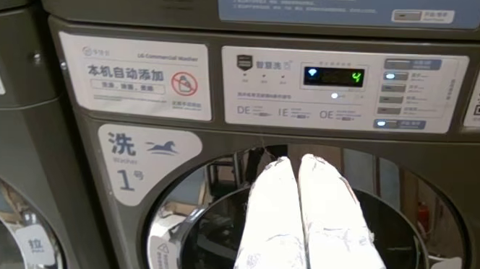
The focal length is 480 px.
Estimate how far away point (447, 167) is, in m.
0.633
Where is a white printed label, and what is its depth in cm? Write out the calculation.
Location: (135, 76)
Endpoints: (68, 71), (209, 83)
Span in the image = sqrt((209 - 68)**2 + (83 - 71)**2) = 142 px
Real span ~ 18.5 cm
Depth = focal length * real span / span in the image = 480 * 18.5 / 142 = 62.5 cm
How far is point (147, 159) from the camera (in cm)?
67.3
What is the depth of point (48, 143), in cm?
71.7
